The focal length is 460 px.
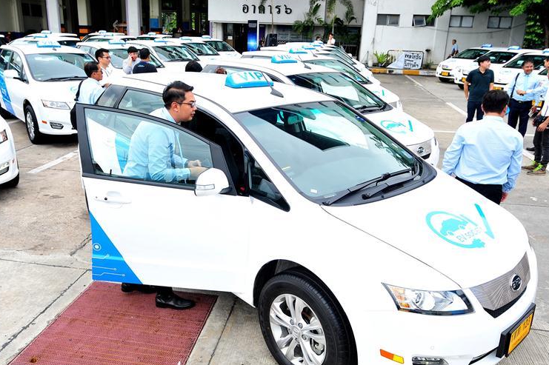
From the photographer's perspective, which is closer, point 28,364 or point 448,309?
point 448,309

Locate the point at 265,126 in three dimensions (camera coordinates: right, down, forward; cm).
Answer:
(-6, -40, 328)

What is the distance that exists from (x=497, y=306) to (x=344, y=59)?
38.3ft

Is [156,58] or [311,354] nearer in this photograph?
[311,354]

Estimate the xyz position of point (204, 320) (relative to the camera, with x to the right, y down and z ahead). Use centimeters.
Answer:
(-55, 108, 359)

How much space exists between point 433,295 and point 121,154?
2418 mm

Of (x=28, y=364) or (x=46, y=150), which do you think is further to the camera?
(x=46, y=150)

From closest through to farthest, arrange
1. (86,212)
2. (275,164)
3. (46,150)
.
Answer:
(275,164)
(86,212)
(46,150)

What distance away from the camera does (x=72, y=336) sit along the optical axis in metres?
3.38

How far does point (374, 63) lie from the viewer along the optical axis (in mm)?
26322

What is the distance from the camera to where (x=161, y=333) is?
3.43m

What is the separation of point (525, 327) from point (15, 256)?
175 inches

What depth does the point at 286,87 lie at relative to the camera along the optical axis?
4036 mm

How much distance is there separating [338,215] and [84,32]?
3571cm

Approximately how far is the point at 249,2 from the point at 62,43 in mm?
13318

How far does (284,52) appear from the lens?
34.0 feet

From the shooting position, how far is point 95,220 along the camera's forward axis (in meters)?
3.31

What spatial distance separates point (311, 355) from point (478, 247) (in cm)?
119

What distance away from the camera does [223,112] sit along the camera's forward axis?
10.7 feet

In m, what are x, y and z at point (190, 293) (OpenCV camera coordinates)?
(-0.73, 0.96, 3.97)

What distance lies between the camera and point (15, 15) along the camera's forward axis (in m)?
35.5

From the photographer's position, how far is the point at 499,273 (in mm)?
2660

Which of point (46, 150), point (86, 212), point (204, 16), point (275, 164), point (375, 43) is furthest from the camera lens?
point (204, 16)
